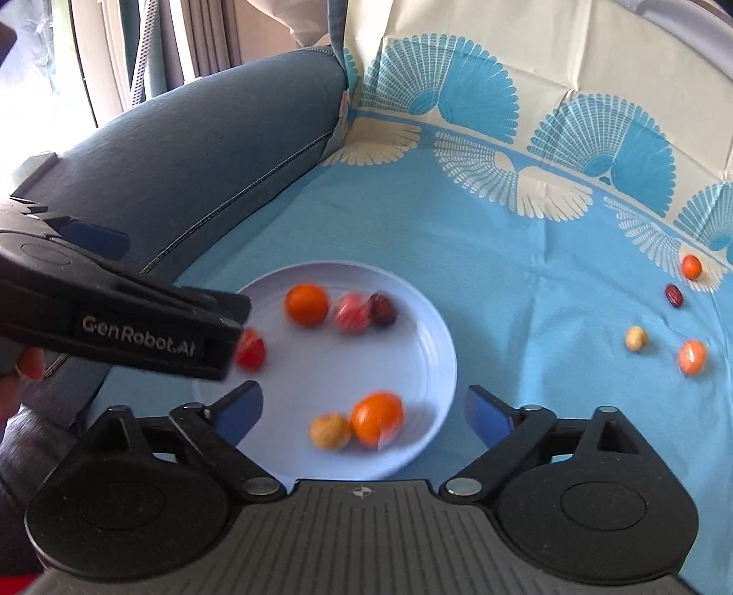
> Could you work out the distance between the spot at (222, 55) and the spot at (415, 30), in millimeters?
605 mm
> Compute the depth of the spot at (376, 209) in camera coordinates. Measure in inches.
16.0 in
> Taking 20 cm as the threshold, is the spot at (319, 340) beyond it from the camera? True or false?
true
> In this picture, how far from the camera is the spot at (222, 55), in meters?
0.695 m
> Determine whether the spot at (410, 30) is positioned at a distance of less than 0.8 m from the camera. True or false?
true
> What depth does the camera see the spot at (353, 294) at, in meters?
0.285 m
